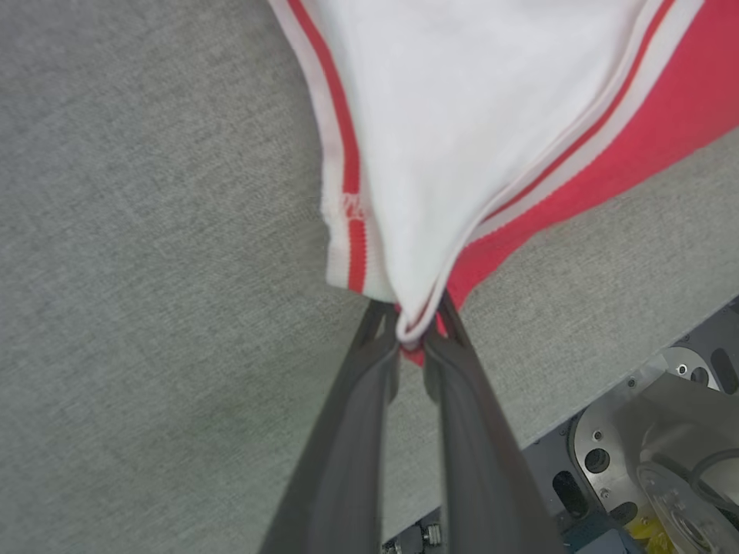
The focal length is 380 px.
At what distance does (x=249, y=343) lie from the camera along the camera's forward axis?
113mm

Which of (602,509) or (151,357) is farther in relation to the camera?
(602,509)

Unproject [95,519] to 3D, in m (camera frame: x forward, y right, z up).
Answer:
(0.116, -0.082, -0.073)

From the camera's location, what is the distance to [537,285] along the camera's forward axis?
12.5 cm

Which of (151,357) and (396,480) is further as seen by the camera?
(396,480)

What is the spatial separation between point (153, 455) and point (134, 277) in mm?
54

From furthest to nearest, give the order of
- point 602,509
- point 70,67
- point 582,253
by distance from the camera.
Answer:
point 602,509 > point 582,253 > point 70,67

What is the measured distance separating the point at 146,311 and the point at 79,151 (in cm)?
4.5

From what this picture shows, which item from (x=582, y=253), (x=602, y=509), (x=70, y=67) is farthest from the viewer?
(x=602, y=509)

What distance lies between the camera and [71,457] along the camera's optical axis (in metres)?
0.11

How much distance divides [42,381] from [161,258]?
47 millimetres

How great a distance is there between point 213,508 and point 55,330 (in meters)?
0.07

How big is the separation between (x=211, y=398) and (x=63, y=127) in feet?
0.27

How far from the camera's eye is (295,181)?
0.356 feet

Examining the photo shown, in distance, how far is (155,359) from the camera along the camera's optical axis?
0.11 metres

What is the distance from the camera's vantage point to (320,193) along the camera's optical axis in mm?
110

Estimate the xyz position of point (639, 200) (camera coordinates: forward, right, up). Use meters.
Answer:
(0.125, 0.096, 0.027)

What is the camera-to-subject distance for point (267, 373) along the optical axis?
0.379ft

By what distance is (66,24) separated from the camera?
9.5 cm

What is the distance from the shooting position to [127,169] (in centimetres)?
10.2

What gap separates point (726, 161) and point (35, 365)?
237 millimetres

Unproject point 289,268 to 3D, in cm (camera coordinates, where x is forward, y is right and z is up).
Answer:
(11.2, -2.3, 0.3)

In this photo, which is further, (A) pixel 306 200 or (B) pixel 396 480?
(B) pixel 396 480
